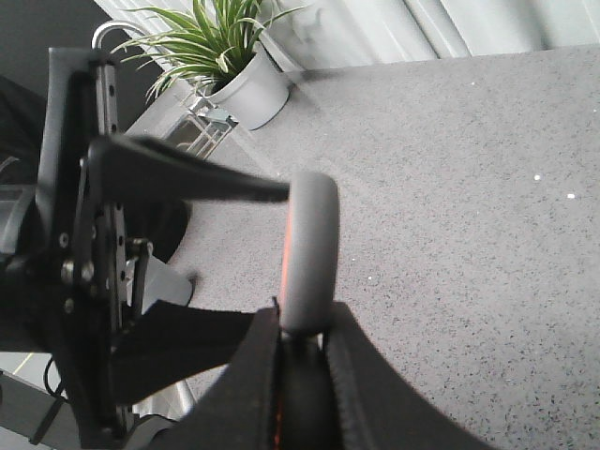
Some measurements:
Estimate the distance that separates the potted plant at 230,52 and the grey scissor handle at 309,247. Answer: About 99.7 centimeters.
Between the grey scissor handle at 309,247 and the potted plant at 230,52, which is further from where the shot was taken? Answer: The potted plant is deeper.
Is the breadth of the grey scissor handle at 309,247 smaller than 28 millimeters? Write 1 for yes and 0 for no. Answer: 1
